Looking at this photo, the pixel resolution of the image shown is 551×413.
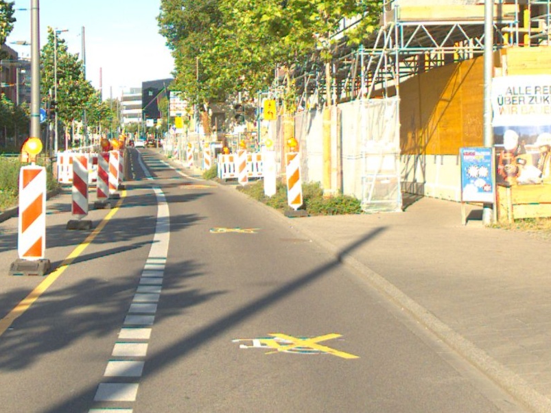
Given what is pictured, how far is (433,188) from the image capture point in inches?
1074

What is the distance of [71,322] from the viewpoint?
920cm

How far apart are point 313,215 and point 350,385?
50.6 feet

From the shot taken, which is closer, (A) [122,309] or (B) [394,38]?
(A) [122,309]

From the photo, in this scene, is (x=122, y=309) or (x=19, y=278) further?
(x=19, y=278)

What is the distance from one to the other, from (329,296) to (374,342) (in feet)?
8.09

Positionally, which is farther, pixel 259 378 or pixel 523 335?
pixel 523 335

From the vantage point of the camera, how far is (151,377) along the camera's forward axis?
7.23 metres

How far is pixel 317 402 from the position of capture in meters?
6.72

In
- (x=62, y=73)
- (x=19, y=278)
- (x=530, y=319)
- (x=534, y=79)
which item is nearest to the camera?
(x=530, y=319)

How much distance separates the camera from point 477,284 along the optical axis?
37.5 feet

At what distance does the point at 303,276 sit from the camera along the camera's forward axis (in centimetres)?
1298

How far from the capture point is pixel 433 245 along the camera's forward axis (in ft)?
50.7

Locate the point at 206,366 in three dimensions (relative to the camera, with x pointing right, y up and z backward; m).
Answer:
(-0.47, -1.02, -7.50)

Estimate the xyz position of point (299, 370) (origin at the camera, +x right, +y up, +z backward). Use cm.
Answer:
(16, -105, -754)

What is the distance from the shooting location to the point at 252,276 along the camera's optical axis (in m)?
12.7

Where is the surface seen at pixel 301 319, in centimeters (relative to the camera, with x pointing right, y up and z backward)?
(22, -92, -959)

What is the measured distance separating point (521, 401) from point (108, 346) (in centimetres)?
299

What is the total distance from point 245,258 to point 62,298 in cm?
435

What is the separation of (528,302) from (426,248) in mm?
4885

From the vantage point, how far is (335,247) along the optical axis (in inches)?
625

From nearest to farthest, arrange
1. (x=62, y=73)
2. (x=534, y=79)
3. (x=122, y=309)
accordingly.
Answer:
1. (x=122, y=309)
2. (x=534, y=79)
3. (x=62, y=73)

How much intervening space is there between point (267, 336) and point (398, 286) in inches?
123
